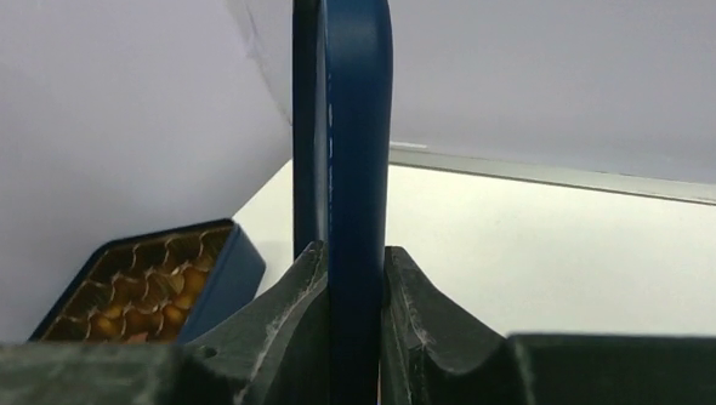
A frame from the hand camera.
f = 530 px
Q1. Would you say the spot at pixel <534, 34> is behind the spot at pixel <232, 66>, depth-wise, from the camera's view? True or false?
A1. false

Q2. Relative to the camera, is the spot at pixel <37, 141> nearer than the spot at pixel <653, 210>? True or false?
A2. false

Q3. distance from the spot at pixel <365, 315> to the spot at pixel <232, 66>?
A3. 600mm

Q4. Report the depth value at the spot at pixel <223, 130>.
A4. 661mm

